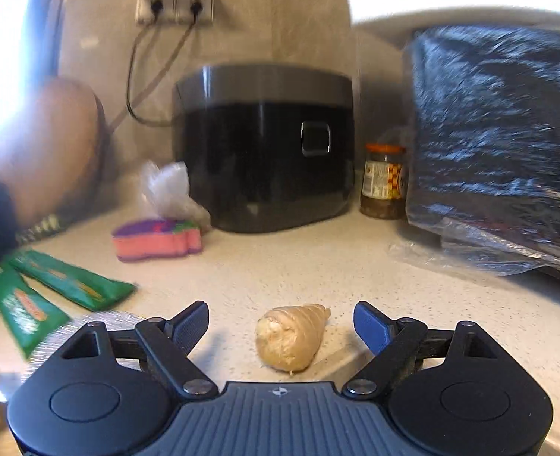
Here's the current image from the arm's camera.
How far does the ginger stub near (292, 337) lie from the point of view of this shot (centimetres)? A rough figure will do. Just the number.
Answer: 14
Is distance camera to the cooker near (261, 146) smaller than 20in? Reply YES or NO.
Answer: YES
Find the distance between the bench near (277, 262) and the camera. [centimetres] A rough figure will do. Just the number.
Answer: 28
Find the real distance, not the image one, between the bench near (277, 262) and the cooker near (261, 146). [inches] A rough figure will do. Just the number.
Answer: 6
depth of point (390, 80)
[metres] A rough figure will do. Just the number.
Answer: 0.51
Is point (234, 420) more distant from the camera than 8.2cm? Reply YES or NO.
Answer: NO
